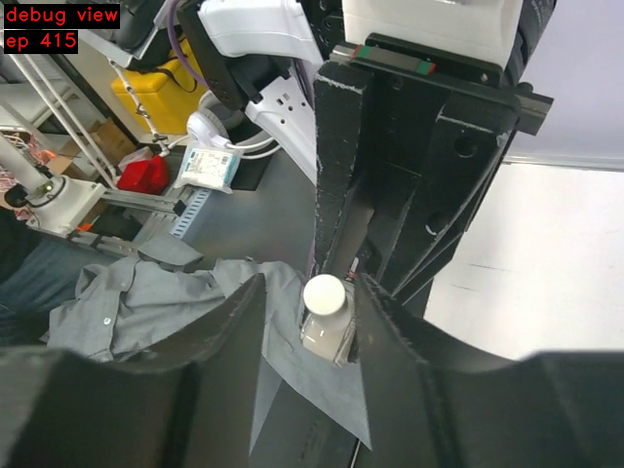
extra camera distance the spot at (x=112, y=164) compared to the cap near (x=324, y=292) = 7.6 feet.
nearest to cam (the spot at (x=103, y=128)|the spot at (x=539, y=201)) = The spot at (x=539, y=201).
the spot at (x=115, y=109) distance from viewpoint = 8.0 feet.
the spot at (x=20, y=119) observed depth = 6.7 feet.
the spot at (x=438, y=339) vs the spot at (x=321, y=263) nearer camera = The spot at (x=438, y=339).
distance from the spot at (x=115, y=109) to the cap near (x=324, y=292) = 9.1 feet.
